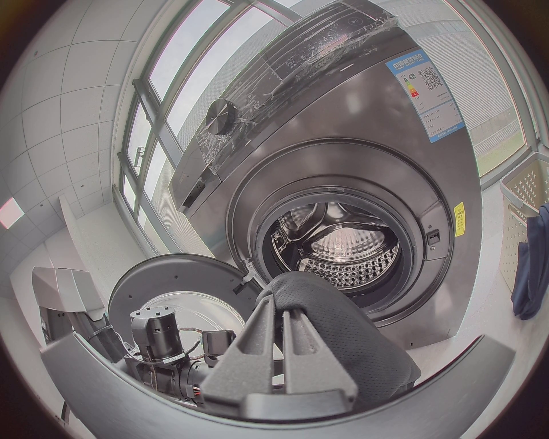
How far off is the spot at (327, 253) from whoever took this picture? around 58.6 centimeters
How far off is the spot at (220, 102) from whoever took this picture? around 18.5 centimeters
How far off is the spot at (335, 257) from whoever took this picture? around 56.3 centimeters
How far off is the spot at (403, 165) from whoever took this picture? around 14.4 centimeters
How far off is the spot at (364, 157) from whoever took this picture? around 16.4 centimeters
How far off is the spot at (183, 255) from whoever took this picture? around 30.6 centimeters
